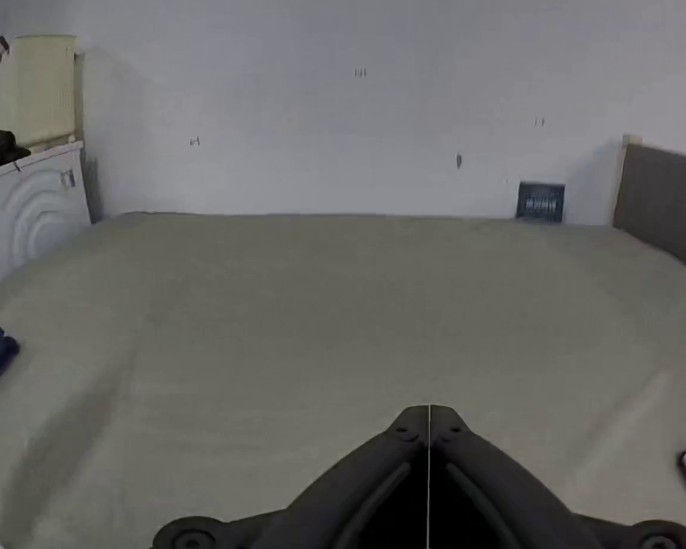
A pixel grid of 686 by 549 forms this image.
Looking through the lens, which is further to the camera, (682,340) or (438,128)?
(438,128)

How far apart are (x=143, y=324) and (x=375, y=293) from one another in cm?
43.6

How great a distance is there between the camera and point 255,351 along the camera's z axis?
487mm

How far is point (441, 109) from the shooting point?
0.97 metres

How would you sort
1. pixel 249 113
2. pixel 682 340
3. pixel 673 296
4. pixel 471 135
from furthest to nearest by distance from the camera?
pixel 249 113 > pixel 471 135 > pixel 673 296 > pixel 682 340

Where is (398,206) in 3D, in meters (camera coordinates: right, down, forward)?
(0.188, -0.235, 1.139)

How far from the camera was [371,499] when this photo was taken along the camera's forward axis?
0.06 m

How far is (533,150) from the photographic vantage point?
37.74 inches

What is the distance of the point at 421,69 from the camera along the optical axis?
93.1 centimetres

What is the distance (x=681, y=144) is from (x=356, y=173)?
1.30 meters

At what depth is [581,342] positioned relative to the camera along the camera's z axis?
0.42 m

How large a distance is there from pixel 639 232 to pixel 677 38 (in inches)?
33.95

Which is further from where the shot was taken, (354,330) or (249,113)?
(249,113)

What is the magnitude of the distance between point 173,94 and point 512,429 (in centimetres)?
146.6

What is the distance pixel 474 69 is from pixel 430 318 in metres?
0.86

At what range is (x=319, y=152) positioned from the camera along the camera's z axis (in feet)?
3.66

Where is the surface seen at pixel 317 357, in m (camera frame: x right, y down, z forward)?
(-0.039, 0.116, 0.469)

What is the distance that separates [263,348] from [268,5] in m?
1.12

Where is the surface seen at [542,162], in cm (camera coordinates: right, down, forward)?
(66.8, -39.0, 96.8)

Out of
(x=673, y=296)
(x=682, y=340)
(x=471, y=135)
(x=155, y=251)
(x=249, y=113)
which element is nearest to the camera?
(x=682, y=340)

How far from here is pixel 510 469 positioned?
64mm

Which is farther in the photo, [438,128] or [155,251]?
[438,128]

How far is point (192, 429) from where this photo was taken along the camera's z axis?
0.36 meters
